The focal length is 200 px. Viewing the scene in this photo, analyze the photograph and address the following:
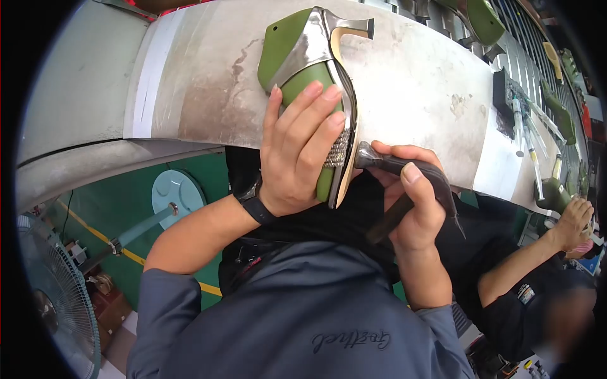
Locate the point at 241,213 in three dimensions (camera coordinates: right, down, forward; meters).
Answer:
(-0.094, 0.027, 0.238)

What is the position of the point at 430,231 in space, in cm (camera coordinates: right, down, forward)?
(11.9, 4.0, 17.1)

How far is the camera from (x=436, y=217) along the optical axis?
0.16m

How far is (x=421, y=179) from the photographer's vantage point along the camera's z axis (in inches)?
6.28

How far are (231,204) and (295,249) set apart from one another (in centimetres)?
13.6

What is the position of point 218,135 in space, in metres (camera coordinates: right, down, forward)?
(-0.127, -0.075, 0.228)

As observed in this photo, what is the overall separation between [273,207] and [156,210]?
47.57 inches

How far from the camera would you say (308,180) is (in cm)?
17.4

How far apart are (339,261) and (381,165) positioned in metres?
0.18

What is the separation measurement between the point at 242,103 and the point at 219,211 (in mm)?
145

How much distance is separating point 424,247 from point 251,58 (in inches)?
12.55

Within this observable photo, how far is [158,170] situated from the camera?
0.92 metres

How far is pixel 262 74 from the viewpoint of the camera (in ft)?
0.62

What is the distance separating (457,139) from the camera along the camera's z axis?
0.763 feet

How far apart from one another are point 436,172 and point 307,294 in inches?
8.14

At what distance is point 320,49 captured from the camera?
0.16 meters

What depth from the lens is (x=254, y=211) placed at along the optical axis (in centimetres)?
24.0

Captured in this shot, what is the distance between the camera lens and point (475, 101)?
0.21m
